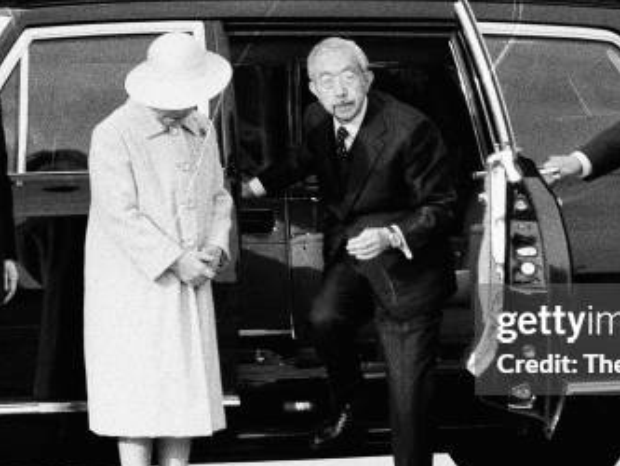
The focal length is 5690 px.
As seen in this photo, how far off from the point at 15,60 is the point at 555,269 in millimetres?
2043

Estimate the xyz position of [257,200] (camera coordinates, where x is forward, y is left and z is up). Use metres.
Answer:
(20.00, 0.18, 0.11)

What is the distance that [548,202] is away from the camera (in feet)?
63.2

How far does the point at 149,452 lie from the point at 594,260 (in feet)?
6.10

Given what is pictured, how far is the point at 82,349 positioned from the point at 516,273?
153 cm

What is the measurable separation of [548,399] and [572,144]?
149 centimetres

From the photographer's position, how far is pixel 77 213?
1953cm

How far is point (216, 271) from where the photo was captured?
64.4ft

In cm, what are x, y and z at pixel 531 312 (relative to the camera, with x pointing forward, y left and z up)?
(1934, -75, -27)

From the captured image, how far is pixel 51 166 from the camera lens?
64.6ft

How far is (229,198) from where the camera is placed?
1960 centimetres

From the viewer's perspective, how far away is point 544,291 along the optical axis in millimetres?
19353

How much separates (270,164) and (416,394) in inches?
38.5

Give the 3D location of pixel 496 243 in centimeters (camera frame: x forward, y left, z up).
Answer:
(1924, -63, -3)

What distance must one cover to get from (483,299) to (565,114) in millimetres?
1473

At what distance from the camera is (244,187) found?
19.9 m

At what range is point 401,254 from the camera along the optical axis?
20.0 metres

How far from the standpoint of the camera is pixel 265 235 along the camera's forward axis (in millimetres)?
20050
